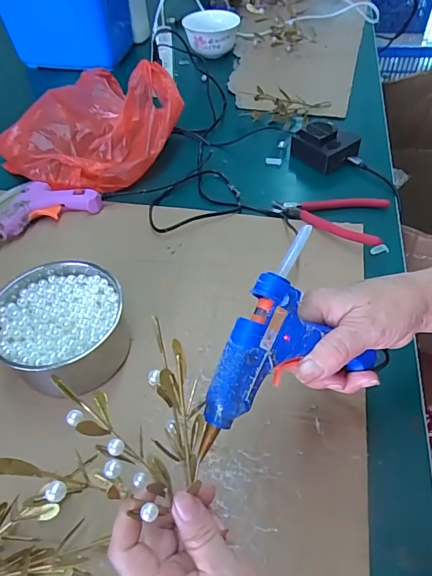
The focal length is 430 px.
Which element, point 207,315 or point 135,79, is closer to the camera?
point 207,315

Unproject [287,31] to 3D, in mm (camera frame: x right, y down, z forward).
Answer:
(148, -531, 879)

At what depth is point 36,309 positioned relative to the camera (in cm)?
41.9

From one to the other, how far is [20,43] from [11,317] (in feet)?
2.54

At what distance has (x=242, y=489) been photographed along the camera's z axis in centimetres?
34.2

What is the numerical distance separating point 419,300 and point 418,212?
0.84 m

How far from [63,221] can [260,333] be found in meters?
0.39

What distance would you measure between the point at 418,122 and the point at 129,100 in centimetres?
65.8

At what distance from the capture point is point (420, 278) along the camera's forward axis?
0.30 metres

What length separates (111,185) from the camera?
611 mm

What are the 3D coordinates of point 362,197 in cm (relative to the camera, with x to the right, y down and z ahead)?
(20.0, -12.3, 57.4)

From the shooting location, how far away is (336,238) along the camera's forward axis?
50.2 centimetres

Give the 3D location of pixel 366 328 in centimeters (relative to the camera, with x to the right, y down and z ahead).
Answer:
(9.8, 2.7, 27.5)

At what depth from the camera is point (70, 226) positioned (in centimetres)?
55.7

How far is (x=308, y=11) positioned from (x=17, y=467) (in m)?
1.17

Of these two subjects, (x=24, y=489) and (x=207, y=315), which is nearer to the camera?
(x=24, y=489)

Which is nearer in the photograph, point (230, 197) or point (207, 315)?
point (207, 315)

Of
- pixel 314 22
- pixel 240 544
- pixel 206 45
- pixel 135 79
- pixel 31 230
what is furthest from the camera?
pixel 314 22

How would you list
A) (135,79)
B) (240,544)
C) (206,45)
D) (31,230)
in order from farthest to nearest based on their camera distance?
(206,45) → (135,79) → (31,230) → (240,544)

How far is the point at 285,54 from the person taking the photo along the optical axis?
0.89 m

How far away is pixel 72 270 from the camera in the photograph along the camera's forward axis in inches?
17.43

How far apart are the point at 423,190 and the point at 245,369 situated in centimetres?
93.8

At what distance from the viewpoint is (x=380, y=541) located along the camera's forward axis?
1.064 feet
